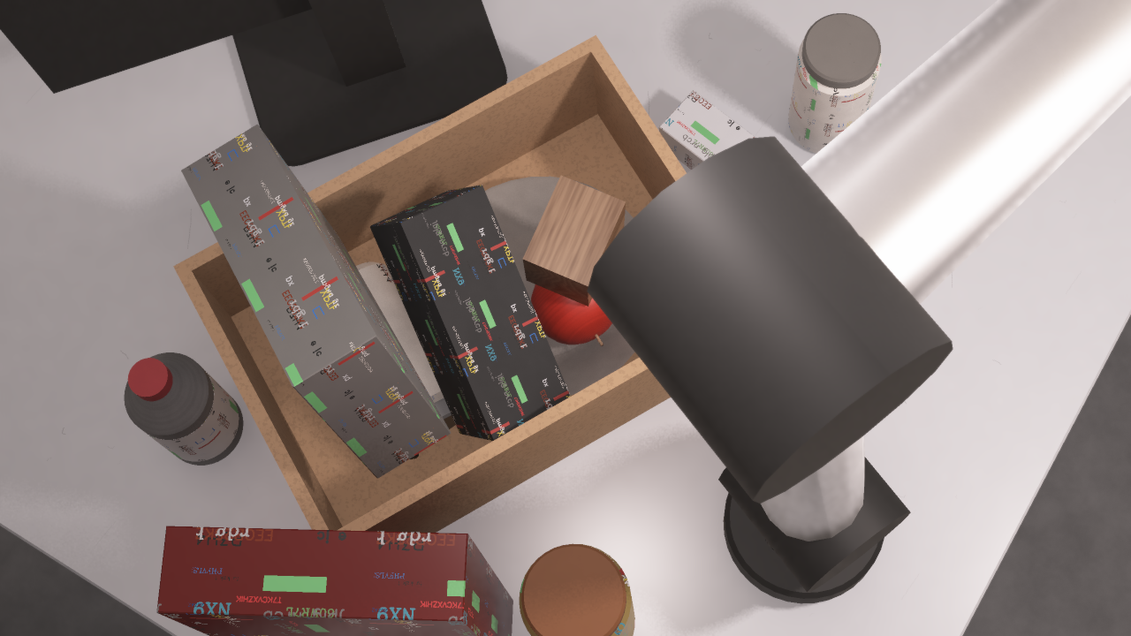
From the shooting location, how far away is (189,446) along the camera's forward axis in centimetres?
127.3

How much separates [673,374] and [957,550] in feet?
2.445

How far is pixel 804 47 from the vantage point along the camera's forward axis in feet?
4.134

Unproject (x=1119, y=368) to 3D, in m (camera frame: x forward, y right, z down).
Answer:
(1.989, 0.679, 0.062)

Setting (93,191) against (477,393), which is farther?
(93,191)

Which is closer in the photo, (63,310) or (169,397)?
(169,397)

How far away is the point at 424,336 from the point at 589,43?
27.2cm

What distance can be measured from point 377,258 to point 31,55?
1.050 ft

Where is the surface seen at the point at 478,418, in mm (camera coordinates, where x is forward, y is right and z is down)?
(1212, -65, 75)

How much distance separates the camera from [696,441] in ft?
4.307

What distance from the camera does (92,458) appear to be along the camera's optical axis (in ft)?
4.401

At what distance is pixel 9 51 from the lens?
146.3 centimetres

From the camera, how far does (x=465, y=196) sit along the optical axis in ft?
3.909

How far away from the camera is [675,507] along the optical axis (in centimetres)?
129.7

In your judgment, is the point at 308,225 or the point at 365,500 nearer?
the point at 308,225

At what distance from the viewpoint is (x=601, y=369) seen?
131.3 cm

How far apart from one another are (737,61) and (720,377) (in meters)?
0.876
